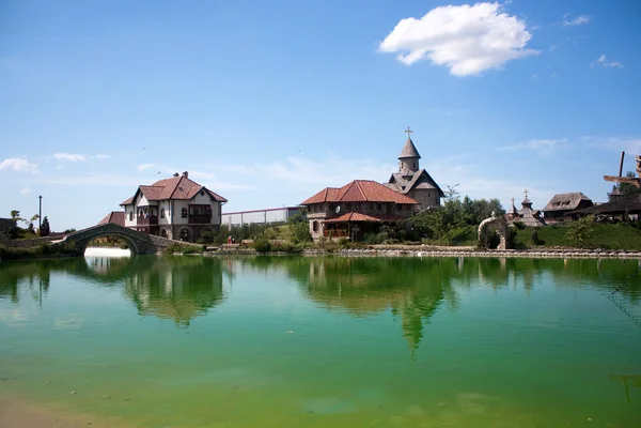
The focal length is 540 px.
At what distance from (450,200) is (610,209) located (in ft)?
44.2

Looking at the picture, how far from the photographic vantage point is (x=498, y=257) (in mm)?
37219

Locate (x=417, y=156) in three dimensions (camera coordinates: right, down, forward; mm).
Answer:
(10941, -6468, 60688)

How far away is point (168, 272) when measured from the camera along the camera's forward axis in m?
31.0

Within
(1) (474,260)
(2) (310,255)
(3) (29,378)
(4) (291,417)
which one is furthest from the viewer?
(2) (310,255)

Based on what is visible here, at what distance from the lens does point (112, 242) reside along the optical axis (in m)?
62.5

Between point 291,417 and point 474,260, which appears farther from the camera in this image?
point 474,260

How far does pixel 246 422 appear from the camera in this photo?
817 centimetres

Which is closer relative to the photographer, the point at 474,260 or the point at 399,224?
the point at 474,260

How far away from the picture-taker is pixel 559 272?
27094 mm

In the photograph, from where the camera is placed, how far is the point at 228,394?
930 centimetres

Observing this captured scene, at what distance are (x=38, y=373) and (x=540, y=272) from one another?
23682 mm

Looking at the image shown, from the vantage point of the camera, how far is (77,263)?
3762 centimetres

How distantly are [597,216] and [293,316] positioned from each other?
39868 millimetres

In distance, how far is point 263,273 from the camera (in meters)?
29.9

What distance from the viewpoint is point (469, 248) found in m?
40.8

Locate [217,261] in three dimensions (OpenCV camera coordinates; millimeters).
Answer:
(-7467, 3444, 38844)

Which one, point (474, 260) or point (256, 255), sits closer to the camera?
point (474, 260)

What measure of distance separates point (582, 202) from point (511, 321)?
5560 cm

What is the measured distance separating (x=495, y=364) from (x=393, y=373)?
7.21 ft

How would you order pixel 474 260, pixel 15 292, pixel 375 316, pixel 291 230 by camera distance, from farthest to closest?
1. pixel 291 230
2. pixel 474 260
3. pixel 15 292
4. pixel 375 316

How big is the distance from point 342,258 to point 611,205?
24524 millimetres

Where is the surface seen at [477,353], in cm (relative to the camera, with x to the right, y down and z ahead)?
(339, 302, 1160)
